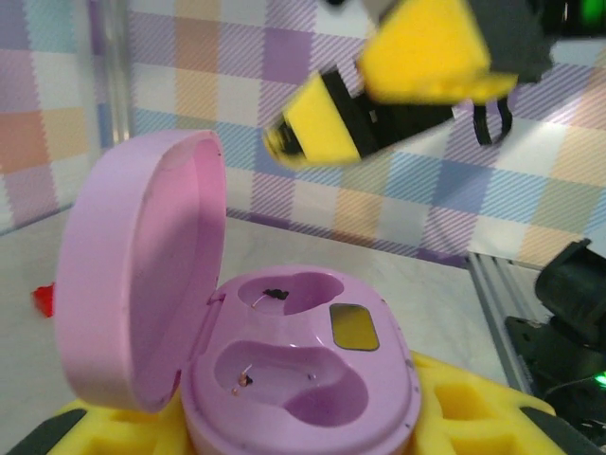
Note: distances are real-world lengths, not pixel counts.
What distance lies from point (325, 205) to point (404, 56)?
62.6 centimetres

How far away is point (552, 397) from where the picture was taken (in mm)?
380

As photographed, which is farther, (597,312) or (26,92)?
(26,92)

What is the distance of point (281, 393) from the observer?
0.060m

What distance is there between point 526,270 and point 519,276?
0.136 ft

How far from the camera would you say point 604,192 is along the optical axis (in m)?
0.620

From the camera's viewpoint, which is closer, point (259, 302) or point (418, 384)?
point (418, 384)

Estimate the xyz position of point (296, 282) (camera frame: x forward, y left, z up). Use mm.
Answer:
(94, 0, -14)

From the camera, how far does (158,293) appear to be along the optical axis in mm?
73

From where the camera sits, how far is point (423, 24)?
117 millimetres

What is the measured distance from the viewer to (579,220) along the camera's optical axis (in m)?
0.643

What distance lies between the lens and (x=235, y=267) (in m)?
0.553

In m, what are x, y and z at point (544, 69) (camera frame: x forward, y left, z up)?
(0.131, -0.088, 0.057)

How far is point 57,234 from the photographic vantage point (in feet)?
1.883

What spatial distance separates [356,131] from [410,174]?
48.9cm

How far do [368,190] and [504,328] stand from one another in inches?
13.20

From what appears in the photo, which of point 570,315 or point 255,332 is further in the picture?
point 570,315

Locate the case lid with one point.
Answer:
(142,275)
